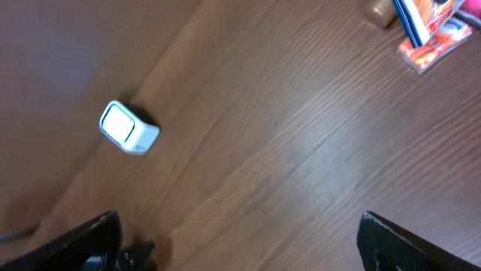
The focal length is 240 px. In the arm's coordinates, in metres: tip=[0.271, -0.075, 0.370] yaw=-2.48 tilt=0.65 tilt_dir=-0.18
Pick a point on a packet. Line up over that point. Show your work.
Packet: at (453, 33)
Where the gripper would land: (335, 161)
Offset right in the picture: about 0.161 m
Offset up in the picture: about 0.188 m
Picture right, in the arm's axes = (cos(yaw), sin(yaw)) = (cos(-2.48), sin(-2.48)) = (-0.789, -0.614)
Picture up, in the arm's axes = (-sin(yaw), cos(yaw)) = (0.614, -0.789)
Move = offset right * picture right + offset up * picture up = 0.161 * (-0.789, -0.614) + 0.188 * (0.614, -0.789) = (-0.012, -0.247) m
Goal = tip + move = (0.271, -0.075) + (-0.012, -0.247) = (0.259, -0.322) m
Distance to move = sqrt((-0.012)^2 + (-0.247)^2) = 0.247 m
Lined up already (within 0.02 m)? 0.247 >= 0.02, so no
